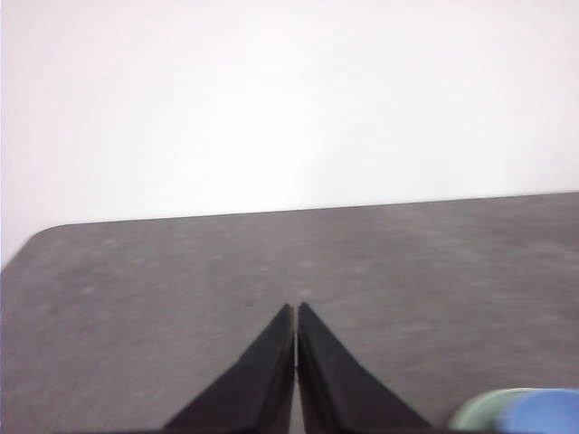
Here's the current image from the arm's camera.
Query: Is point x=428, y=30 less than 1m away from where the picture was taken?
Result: Yep
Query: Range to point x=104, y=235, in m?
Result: 0.682
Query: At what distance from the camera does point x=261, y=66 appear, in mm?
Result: 660
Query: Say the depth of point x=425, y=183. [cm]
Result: 81.5
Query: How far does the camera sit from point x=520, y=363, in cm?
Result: 44.1
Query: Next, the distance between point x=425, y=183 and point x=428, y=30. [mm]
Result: 279
